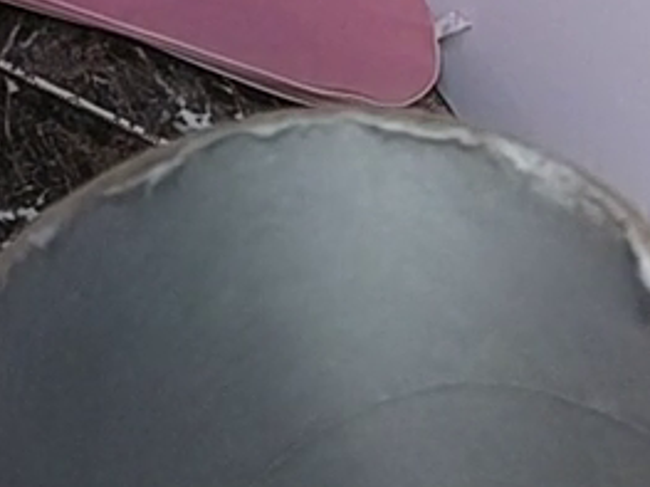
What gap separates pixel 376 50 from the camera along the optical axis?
0.610m

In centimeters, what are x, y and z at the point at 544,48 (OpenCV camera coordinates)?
(17.0, -15.2, 63.0)

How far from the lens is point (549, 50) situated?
0.629 meters

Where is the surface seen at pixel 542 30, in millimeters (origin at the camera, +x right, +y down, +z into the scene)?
(168, -165, 628)

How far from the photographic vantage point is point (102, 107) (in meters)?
0.451

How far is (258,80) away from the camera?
1.733 ft

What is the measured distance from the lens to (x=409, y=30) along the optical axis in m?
0.646

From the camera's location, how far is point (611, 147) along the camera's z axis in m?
0.615

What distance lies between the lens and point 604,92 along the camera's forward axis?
60.8 centimetres

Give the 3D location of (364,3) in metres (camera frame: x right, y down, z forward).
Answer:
(0.030, -0.184, 0.634)

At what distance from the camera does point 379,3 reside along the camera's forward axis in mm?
643

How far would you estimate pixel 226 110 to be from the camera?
0.509 meters
